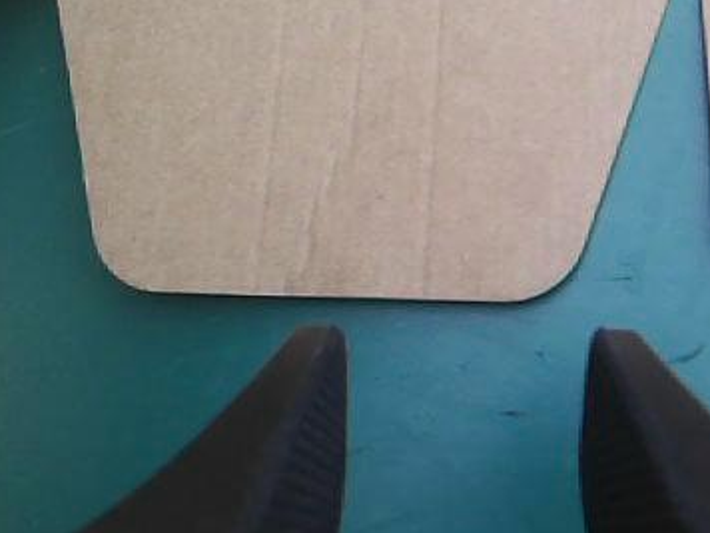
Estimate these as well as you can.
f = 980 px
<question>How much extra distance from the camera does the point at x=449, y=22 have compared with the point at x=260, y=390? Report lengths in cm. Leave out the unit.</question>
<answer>15.9</answer>
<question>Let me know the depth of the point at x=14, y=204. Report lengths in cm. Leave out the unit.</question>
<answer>28.5</answer>
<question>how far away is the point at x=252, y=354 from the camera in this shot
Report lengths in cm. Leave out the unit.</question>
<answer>26.2</answer>
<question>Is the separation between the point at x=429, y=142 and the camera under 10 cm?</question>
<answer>No</answer>
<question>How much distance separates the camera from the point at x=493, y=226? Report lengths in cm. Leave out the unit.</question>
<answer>25.1</answer>
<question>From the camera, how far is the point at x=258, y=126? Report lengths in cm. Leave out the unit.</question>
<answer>26.6</answer>
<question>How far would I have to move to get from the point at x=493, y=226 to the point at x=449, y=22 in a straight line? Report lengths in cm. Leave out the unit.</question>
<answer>5.8</answer>
